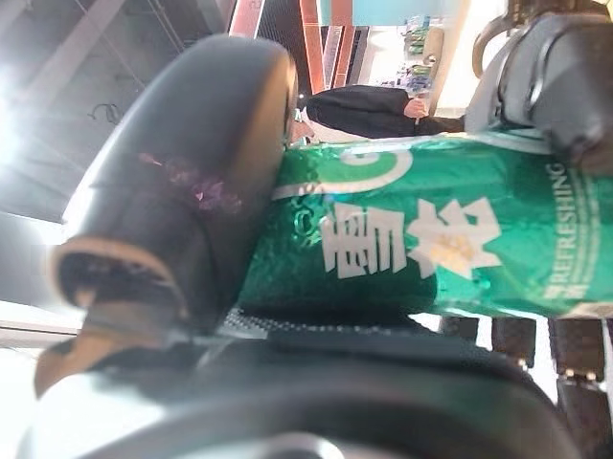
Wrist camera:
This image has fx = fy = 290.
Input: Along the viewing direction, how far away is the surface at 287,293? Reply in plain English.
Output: The surface at 287,293 sits about 75 millimeters away.
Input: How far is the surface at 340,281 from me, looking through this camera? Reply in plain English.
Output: 74 millimeters, roughly.
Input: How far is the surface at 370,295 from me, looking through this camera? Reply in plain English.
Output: Roughly 75 millimeters from the viewpoint.
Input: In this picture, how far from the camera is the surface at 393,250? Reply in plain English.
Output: The surface at 393,250 sits about 72 millimeters away.
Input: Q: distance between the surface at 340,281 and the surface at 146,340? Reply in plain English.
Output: About 45 millimeters.
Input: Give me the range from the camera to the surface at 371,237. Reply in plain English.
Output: It's about 72 millimeters away.
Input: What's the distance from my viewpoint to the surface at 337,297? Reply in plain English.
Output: Approximately 75 millimeters.
